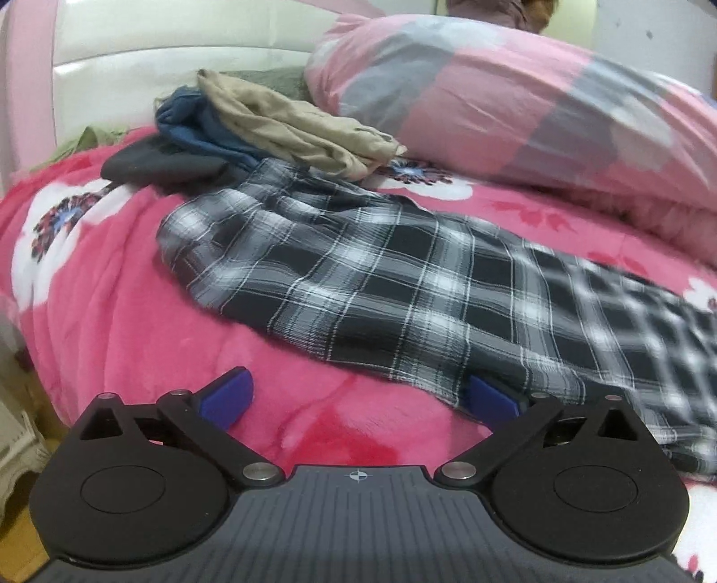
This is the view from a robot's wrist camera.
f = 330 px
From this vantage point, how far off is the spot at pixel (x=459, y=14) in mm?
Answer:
roughly 670 millimeters
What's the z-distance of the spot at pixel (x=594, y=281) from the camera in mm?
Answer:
roughly 255 millimeters
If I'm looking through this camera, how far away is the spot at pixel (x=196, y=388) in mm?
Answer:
roughly 135 millimeters
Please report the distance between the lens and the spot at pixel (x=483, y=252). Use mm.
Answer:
roughly 237 millimeters
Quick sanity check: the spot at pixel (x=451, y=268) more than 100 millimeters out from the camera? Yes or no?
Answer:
yes
